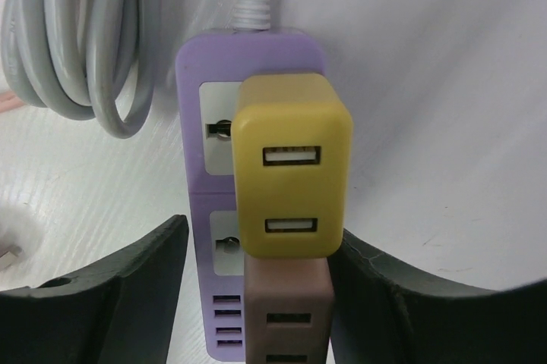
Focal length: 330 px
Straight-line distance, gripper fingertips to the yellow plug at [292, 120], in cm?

The Euclidean distance from the gripper fingertips to the yellow plug at [292, 120] is 8.8 cm.

